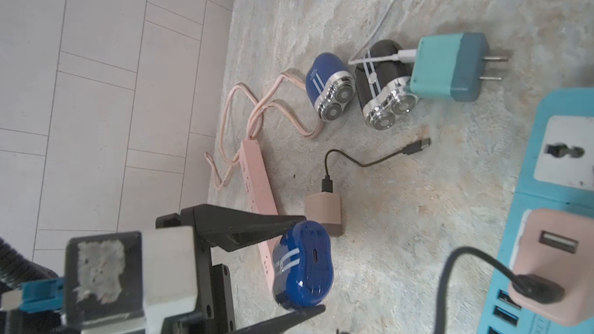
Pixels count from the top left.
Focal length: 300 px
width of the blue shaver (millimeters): 46
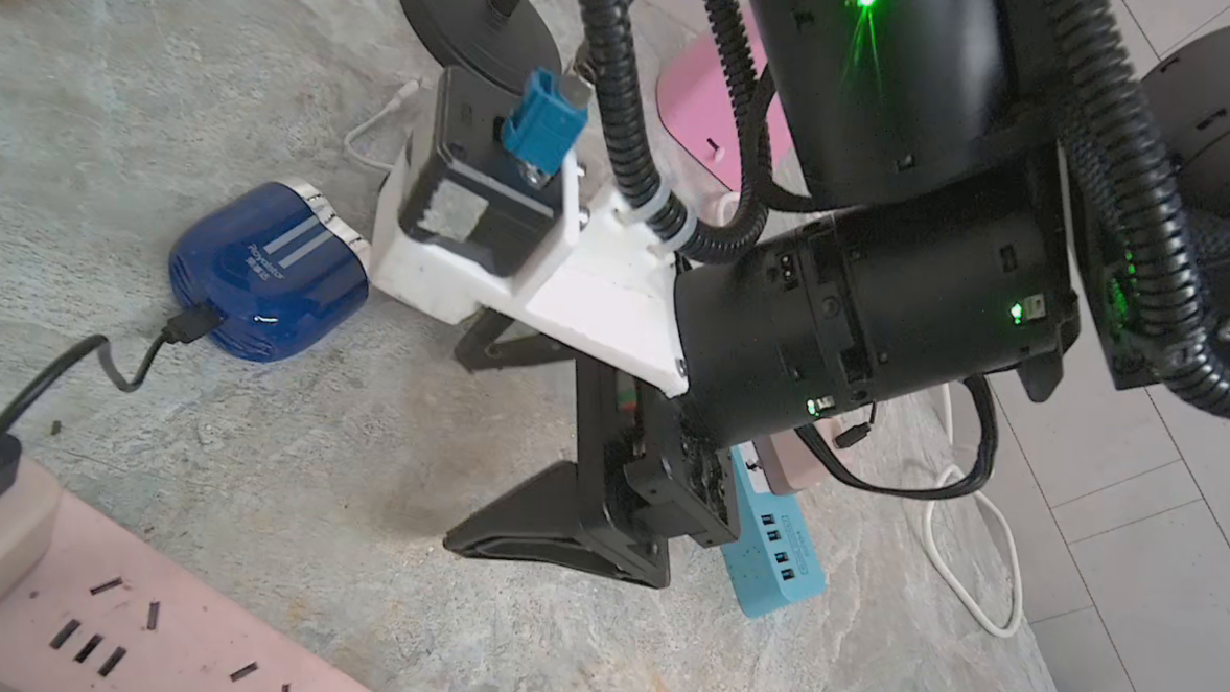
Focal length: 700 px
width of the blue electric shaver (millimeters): 61
